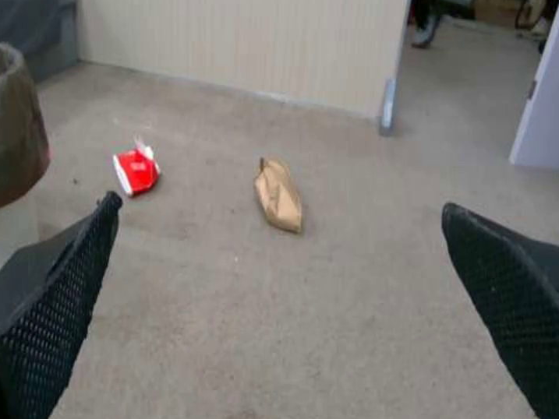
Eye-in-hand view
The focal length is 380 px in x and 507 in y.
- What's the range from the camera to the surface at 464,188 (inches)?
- 42.6in
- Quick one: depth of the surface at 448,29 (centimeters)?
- 324.5cm
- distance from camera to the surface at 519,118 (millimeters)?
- 1636mm
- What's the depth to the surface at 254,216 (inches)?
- 33.6in
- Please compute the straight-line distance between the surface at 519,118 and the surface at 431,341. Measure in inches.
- 51.8in
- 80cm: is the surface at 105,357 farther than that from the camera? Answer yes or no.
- no
